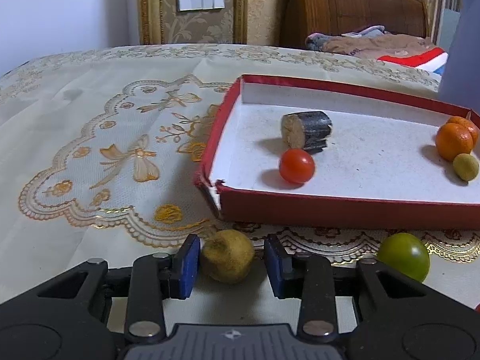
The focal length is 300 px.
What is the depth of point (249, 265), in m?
0.14
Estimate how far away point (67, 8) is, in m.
0.69
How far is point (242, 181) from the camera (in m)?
0.23
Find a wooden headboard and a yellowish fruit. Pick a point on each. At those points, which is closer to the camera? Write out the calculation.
Wooden headboard: at (350, 6), depth: about 124.8 cm
Yellowish fruit: at (228, 256), depth: about 13.9 cm
Comparison: 13.9 < 124.8
Closer: yellowish fruit
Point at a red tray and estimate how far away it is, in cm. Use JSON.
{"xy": [373, 214], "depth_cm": 16.8}
